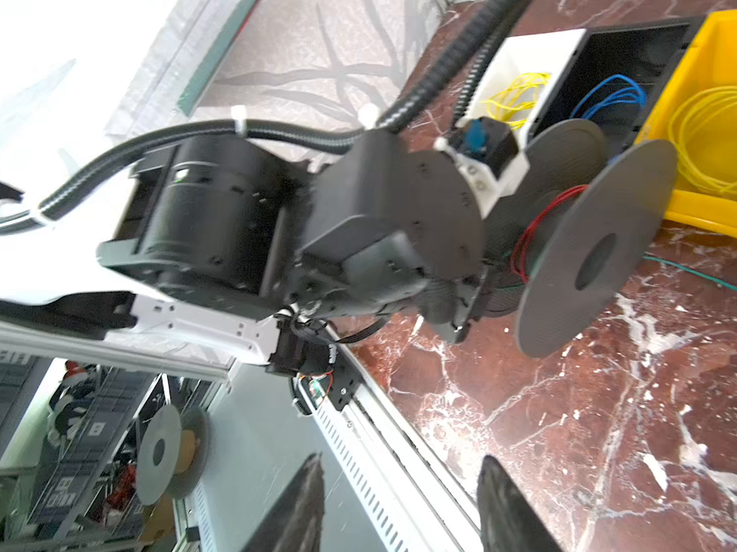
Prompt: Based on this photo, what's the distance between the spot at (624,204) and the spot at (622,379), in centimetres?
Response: 17.9 centimetres

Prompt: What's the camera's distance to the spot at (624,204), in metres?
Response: 0.245 metres

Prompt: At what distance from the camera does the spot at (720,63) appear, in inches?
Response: 12.2 inches

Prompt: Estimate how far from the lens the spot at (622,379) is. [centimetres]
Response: 31.7 centimetres

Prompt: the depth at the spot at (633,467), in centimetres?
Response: 29.0 centimetres

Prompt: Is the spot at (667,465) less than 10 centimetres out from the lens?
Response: no

